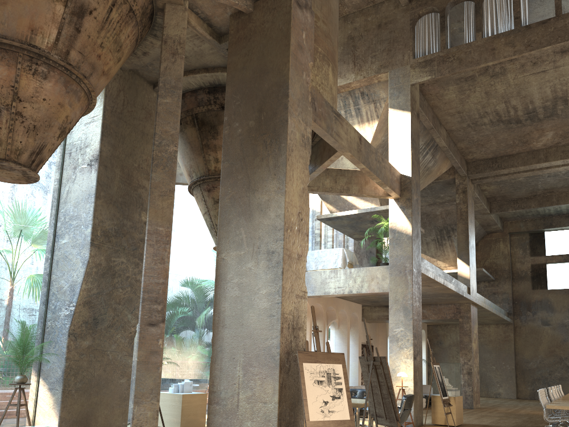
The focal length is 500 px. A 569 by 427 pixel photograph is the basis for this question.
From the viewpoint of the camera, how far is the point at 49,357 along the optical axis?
7.82m

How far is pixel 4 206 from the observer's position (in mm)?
40951

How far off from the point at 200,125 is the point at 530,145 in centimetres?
1350

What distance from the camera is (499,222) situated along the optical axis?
26246mm

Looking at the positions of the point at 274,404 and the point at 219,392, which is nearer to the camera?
the point at 274,404

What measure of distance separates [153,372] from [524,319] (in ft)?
80.2

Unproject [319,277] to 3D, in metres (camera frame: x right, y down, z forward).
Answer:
(1.00, 1.83, 14.11)

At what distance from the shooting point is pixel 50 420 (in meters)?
7.43

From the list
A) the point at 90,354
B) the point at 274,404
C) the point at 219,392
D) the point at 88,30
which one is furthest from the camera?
the point at 90,354

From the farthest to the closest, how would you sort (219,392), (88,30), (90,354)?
(90,354) → (88,30) → (219,392)

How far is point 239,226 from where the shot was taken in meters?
6.70

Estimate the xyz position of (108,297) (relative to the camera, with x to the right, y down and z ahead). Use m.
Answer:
(-2.95, 1.41, 8.27)

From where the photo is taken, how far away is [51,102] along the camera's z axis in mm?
6413

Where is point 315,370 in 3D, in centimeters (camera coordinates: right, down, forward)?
(36, 184, 569)

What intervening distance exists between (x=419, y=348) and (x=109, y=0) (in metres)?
9.81

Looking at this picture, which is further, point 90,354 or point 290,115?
point 90,354

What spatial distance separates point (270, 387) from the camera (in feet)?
19.0

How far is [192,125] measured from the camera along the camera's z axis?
9814 mm

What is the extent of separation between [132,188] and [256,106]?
3076 millimetres

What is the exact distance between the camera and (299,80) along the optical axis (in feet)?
23.3

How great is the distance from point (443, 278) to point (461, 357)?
4.23m

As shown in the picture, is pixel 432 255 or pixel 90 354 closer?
pixel 90 354

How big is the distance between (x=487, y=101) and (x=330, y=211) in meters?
5.80
